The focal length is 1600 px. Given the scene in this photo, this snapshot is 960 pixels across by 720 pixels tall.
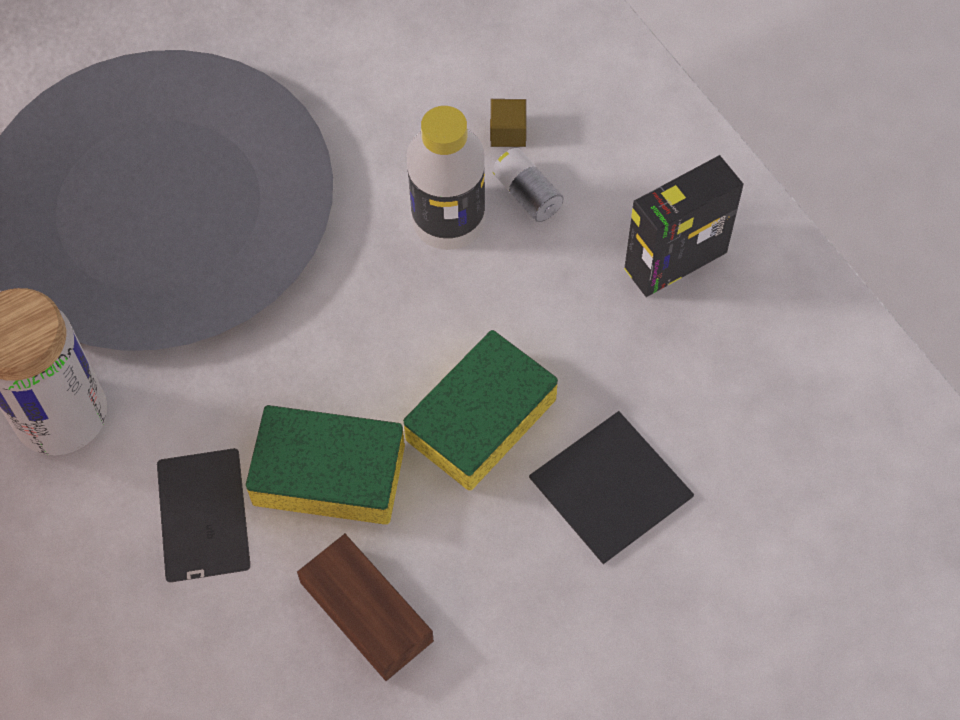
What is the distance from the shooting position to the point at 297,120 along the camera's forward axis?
1.157 meters

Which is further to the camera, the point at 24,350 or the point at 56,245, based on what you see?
the point at 56,245

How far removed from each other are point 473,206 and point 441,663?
309 mm

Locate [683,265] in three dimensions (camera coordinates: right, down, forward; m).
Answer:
(0.139, -0.065, 1.096)

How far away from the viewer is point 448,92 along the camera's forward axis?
3.898ft

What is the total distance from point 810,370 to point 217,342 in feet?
1.318

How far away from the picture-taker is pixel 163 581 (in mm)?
1014

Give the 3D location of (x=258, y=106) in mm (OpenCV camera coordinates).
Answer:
(-161, -184, 1167)

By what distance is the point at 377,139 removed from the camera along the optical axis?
3.835ft

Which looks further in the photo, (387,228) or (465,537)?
(387,228)

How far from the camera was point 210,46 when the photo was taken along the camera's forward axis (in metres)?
1.210

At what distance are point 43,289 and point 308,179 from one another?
19.8 cm

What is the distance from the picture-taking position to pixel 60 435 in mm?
1025

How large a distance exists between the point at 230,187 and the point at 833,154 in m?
1.071

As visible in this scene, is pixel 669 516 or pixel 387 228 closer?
pixel 669 516

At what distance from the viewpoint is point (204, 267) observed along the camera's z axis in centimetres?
111.5

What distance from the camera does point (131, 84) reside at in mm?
1178
